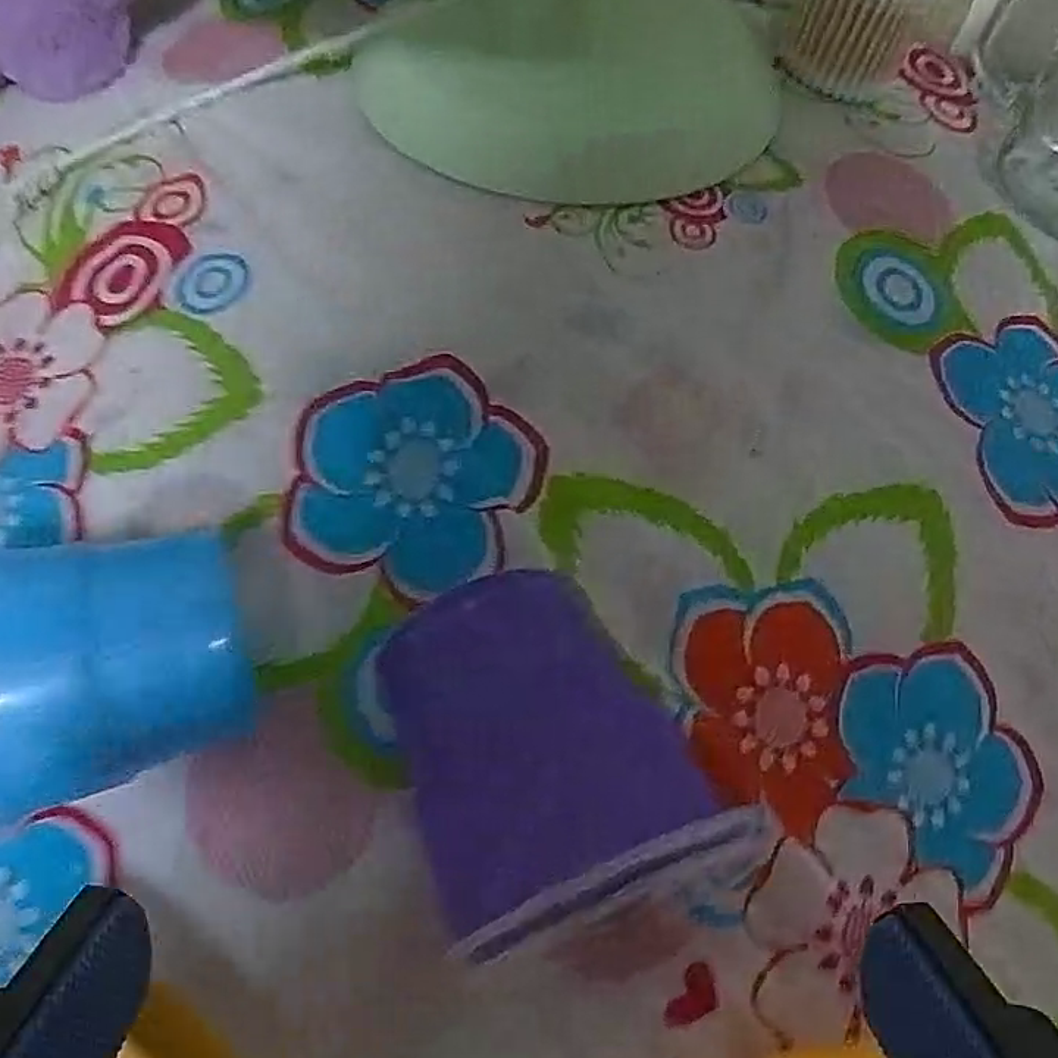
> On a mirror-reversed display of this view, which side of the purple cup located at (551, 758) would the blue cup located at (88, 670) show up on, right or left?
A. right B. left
A.
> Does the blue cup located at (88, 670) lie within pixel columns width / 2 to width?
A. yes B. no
B.
